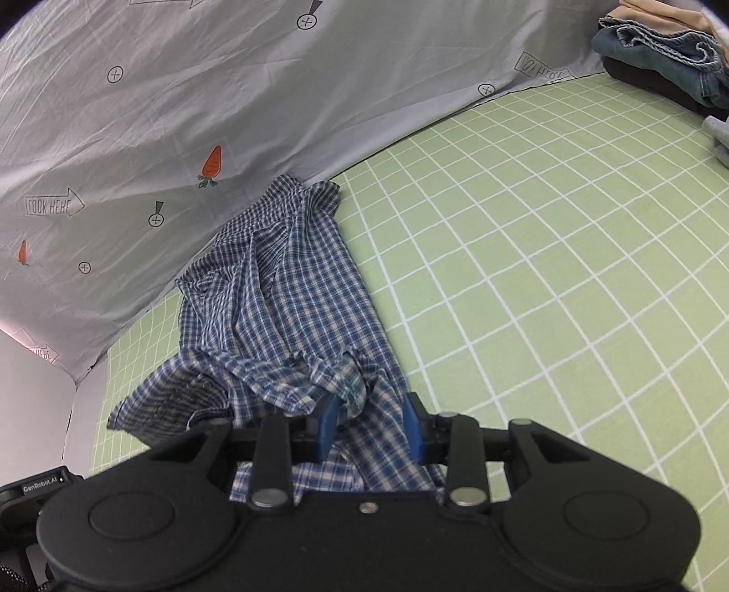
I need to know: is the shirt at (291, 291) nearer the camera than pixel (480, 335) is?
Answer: no
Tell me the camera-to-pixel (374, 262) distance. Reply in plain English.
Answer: The z-distance from the camera to pixel (374, 262) is 338 mm.
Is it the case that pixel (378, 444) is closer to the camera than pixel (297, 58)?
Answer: yes
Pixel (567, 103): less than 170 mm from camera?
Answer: no
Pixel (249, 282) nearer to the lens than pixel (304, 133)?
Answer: yes
